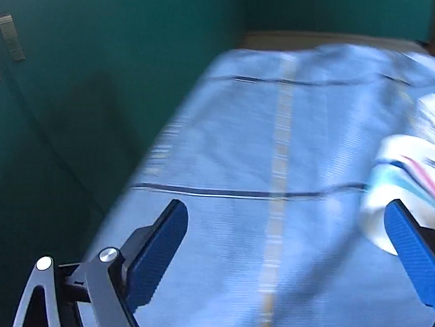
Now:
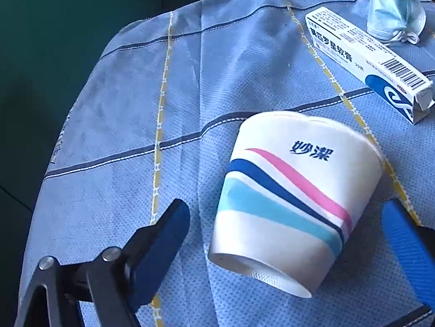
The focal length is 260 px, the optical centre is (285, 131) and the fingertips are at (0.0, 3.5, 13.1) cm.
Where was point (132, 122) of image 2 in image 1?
[246, 161]
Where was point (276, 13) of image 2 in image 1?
[391, 86]
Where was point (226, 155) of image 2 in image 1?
[349, 221]
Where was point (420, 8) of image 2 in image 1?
out of view
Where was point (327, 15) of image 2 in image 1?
out of view
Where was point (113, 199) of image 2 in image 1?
[224, 235]
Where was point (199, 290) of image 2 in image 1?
out of view
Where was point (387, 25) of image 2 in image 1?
out of view
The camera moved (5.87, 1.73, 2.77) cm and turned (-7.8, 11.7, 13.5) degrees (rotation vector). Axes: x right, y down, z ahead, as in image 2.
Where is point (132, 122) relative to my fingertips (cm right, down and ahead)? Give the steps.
Match in image 1: (246, 161)
Lens distortion: too large to triangulate
Estimated depth: about 19.9 cm
Right of the camera: about -13.4 cm
Down from the camera: about -0.8 cm
Offset = (right, down, depth) - fingertips = (-13.4, -0.8, 19.9) - (0.0, 3.5, 13.1) = (-13.4, -4.3, 6.8) cm
Between the fingers? no
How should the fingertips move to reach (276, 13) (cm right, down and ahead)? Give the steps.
Match in image 1: (391, 86)
Lens distortion: too large to triangulate
Estimated depth: about 28.4 cm
Right of the camera: about -1.0 cm
Down from the camera: about -13.9 cm
Offset = (right, down, depth) - fingertips = (-1.0, -13.9, 28.4) - (0.0, 3.5, 13.1) = (-1.0, -17.4, 15.3) cm
Between the fingers? no
